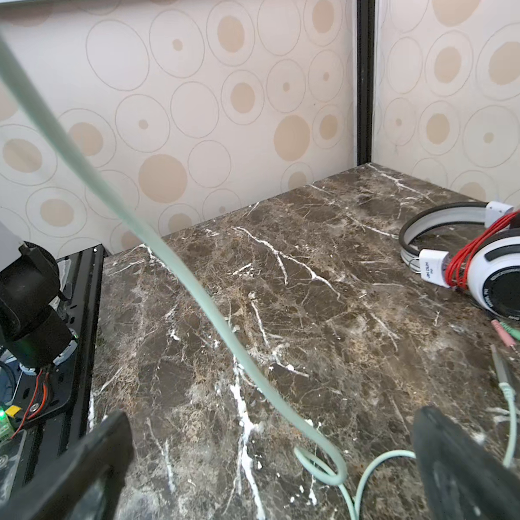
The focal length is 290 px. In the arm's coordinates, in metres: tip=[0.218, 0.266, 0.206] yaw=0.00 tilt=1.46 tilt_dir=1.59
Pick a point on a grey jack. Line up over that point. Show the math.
Grey jack: at (500, 364)
Going straight down, the gripper lands: below the picture
Error right in the picture ~ 0.203 m
Error up in the picture ~ 0.132 m
Picture right, in the arm's axes = (cos(yaw), sin(yaw)) = (cos(0.00), sin(0.00)) = (1.000, 0.000)
Picture up, in the arm's axes = (-sin(yaw), cos(yaw)) = (0.000, 1.000)
Move = error right * picture right + error up * picture up = 0.203 * (1.000, 0.000) + 0.132 * (0.000, 1.000) = (0.203, 0.132) m
New position = tip + move = (0.218, 0.266) + (0.203, 0.132) = (0.421, 0.398) m
Distance to move = sqrt(0.203**2 + 0.132**2) = 0.242 m
Lined up to begin with (within 0.02 m)? 0.242 >= 0.02, so no
